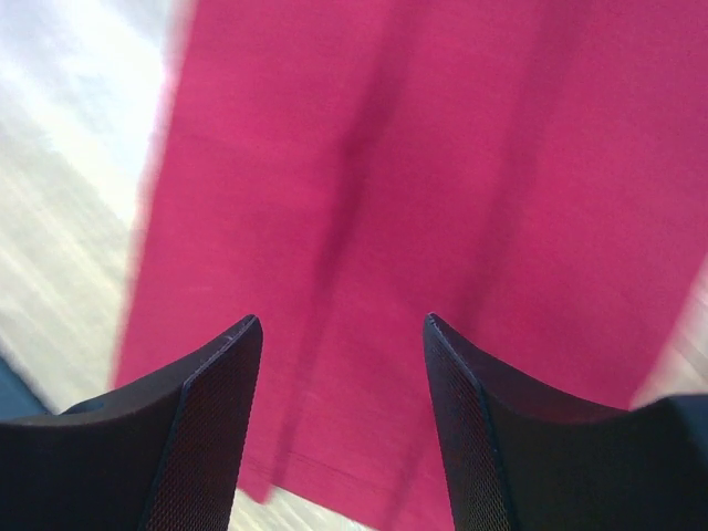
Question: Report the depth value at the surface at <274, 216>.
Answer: 23.3 centimetres, roughly.

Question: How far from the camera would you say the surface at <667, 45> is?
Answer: Around 18.1 centimetres.

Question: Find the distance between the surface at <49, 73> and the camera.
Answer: I'd say 24.9 centimetres.

